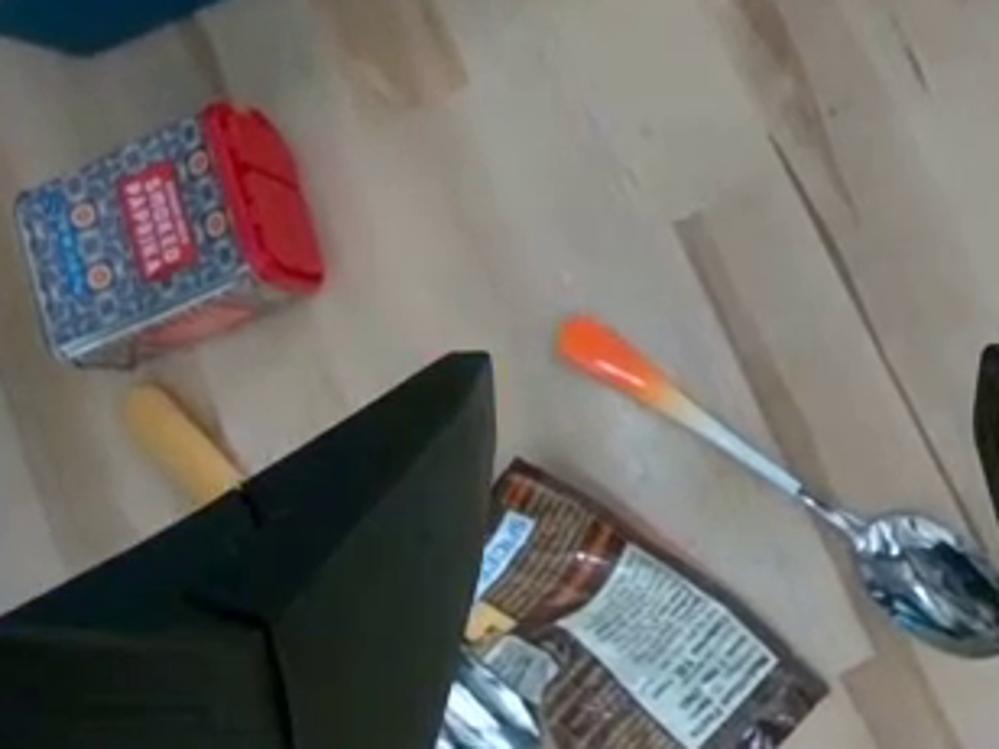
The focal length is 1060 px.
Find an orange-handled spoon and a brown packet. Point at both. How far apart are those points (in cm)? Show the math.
Orange-handled spoon: pixel (929, 578), depth: about 31.7 cm
Brown packet: pixel (676, 692), depth: about 33.4 cm
Difference across the image: about 8.7 cm
Depth difference = 33.4 - 31.7 = 1.7 cm
Straight-line distance = sqrt(difference across the image^2 + depth difference^2) = sqrt(8.7^2 + 1.7^2) = 8.9 cm
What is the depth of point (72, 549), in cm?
37.7
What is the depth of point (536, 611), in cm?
32.8
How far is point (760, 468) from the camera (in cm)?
34.6
